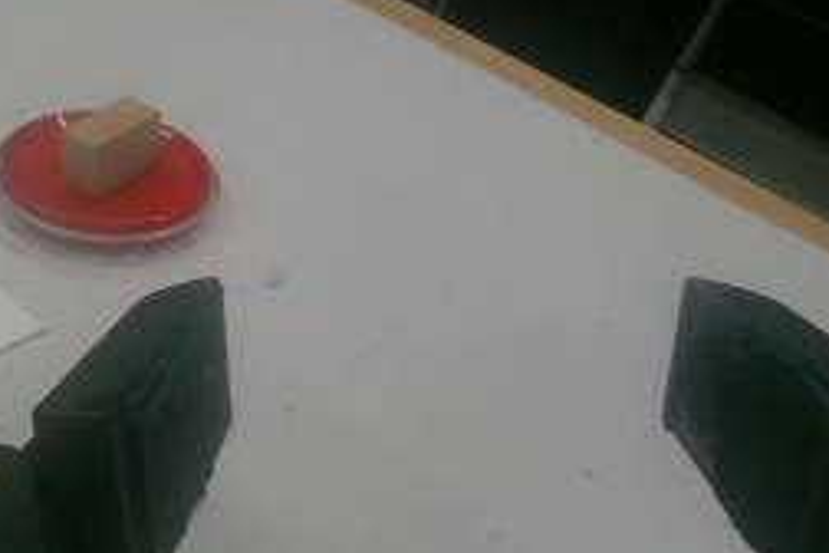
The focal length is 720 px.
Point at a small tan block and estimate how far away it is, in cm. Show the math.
Pixel: (110, 136)
Edges: (65, 170), (160, 126)
Size in pixels = sqrt((160 - 65)^2 + (170 - 126)^2) = 105 px
True size ≈ 3.7 cm
Distance from the camera = focal length * true size / size in pixels = 720 * 3.7 / 105 = 25.4 cm
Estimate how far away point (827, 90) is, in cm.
141.3
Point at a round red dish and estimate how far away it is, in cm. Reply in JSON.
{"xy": [149, 212], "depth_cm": 25.2}
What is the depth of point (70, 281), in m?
0.238
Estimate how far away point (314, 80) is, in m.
0.394
